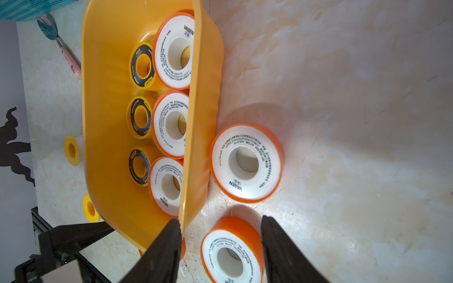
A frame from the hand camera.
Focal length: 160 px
planar TCP move to the yellow tape spool @ column 142, row 71: Left by 11 centimetres and up by 7 centimetres
horizontal and vertical fingertip correction for the orange sealing tape roll @ column 170, row 109: Left by 6 centimetres and up by 3 centimetres
the orange sealing tape roll @ column 170, row 109 ahead of fingertips along the gripper's pointing direction: 12 centimetres
the yellow tape spool @ column 142, row 71 depth value: 22 centimetres
